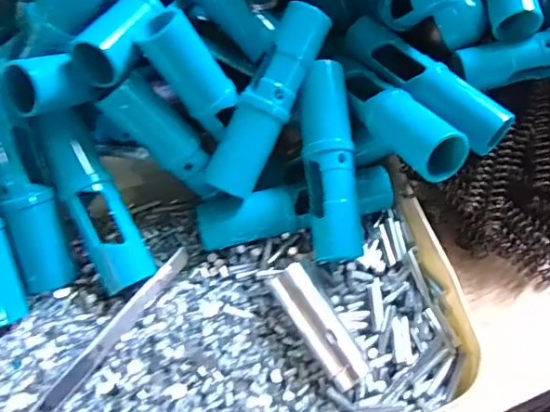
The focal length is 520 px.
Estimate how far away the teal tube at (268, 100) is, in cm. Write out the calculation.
Edge pixels: (314, 7), (222, 191)
Real size ≈ 12.4 cm
Size in the image = √((314 - 222)² + (191 - 7)²) = 206 px
Depth = focal length × real size / size in the image = 520 × 12.4 / 206 = 31.3 cm
